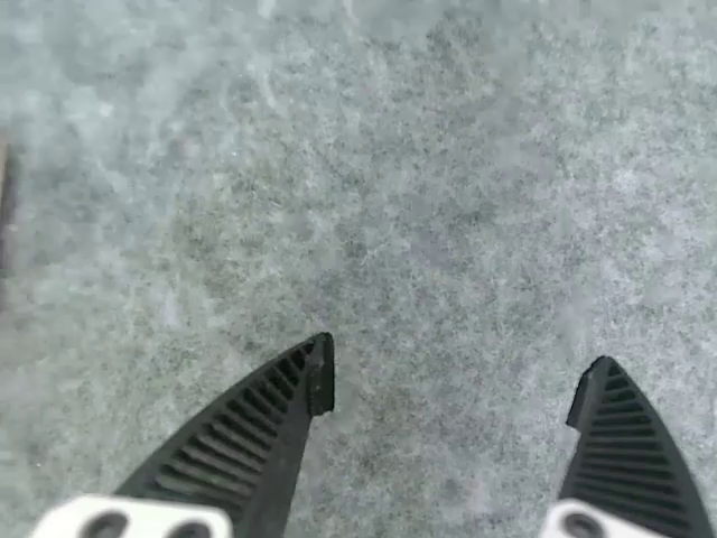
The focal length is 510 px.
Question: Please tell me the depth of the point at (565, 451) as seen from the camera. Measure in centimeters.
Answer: 15

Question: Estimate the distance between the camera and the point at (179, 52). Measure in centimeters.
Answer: 14

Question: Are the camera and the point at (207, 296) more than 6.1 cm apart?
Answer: Yes

